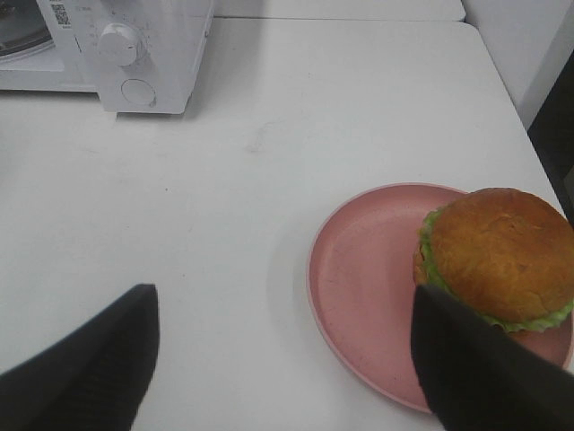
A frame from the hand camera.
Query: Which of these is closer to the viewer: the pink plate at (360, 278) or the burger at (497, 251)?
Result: burger
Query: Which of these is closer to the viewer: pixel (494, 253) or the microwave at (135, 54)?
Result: pixel (494, 253)
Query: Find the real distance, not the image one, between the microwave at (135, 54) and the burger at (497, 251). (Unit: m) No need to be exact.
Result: 0.37
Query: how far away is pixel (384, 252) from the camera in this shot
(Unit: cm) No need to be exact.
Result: 40
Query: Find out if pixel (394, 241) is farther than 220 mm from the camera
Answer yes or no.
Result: Yes
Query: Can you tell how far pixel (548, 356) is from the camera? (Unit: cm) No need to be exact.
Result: 33
